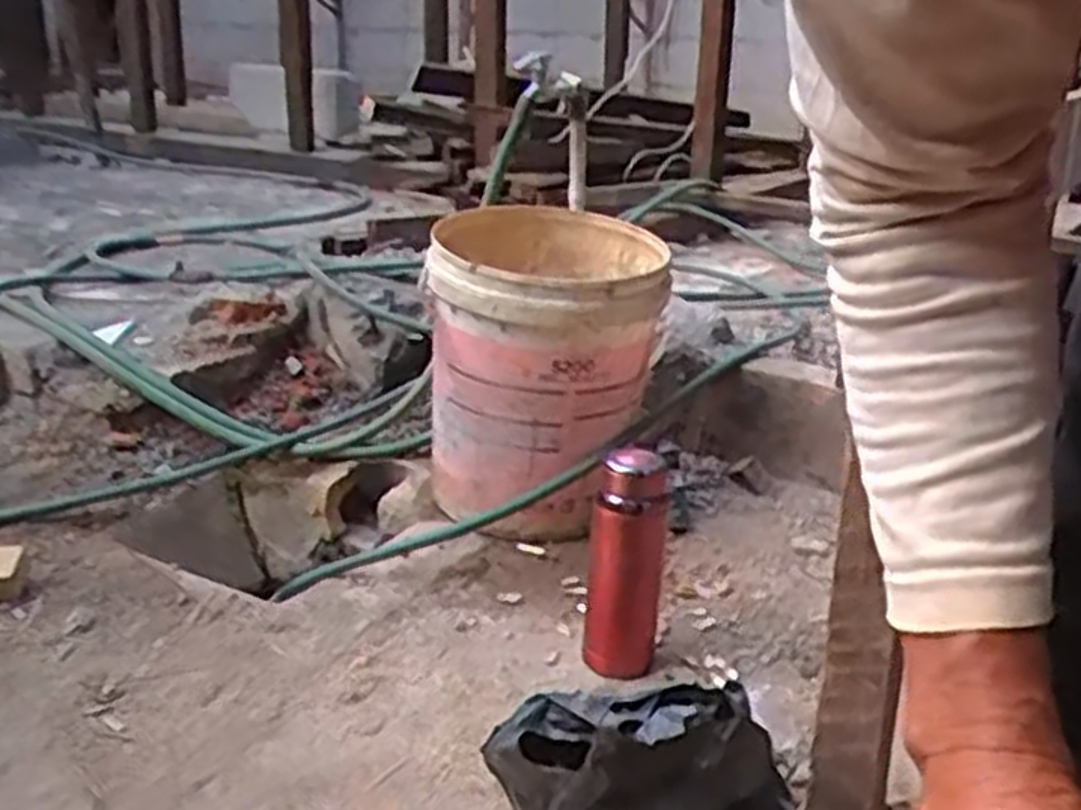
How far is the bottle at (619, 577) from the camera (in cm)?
112.1
